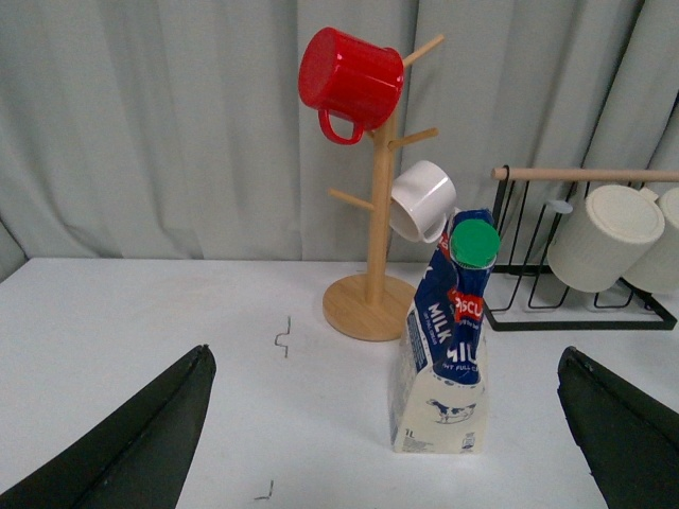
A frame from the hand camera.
Question: Is a leftward move in the image the correct choice for getting from the cup to the green cap seen at 474,243?
Answer: No

Question: Which side of the cup, right or left in the camera view, faces away from the green cap seen at 474,243?
Answer: Left

